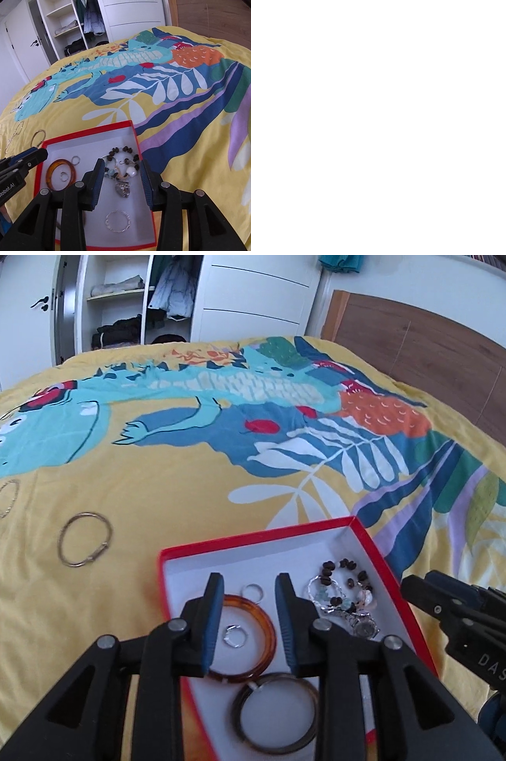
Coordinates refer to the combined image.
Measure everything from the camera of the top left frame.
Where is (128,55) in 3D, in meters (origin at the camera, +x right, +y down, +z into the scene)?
(0.015, -0.371, 0.552)

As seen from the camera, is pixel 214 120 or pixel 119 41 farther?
pixel 119 41

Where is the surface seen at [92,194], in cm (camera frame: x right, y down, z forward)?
(-2.2, 4.6, 6.8)

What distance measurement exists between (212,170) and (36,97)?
2.443ft

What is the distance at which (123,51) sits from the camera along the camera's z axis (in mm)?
631

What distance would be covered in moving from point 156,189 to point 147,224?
0.362 feet

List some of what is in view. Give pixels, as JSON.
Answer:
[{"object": "brown bead bracelet", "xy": [125, 152]}, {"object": "silver hoop", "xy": [118, 222]}]

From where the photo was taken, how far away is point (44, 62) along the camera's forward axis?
134.1 cm

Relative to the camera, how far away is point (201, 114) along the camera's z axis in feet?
0.707

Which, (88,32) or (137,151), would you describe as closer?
(137,151)

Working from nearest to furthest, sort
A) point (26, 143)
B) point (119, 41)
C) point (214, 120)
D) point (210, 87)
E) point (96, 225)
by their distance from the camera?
1. point (96, 225)
2. point (214, 120)
3. point (210, 87)
4. point (26, 143)
5. point (119, 41)

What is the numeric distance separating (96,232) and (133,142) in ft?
0.568

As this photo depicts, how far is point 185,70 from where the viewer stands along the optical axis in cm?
34.6

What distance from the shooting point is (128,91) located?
0.323 m

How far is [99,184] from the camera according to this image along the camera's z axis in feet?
0.278

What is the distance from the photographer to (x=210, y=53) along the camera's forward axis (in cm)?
29.3

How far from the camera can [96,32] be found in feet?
3.486

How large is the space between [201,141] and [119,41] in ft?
3.528
